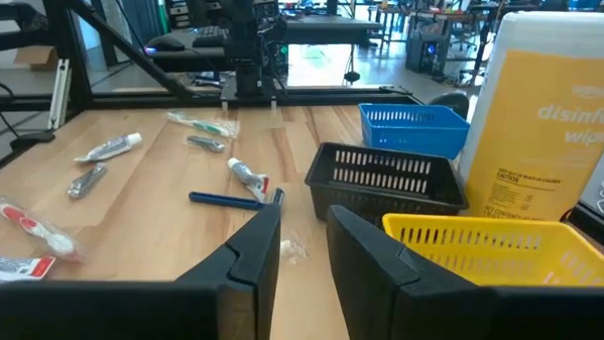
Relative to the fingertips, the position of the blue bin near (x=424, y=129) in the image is higher.
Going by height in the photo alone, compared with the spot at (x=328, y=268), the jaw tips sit higher.
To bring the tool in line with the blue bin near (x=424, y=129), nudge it right.
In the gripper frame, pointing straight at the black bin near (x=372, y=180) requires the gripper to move down.
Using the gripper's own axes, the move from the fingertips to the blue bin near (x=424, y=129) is 205 mm right, 72 mm down and 377 mm forward.
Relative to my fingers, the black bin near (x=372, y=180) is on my right.
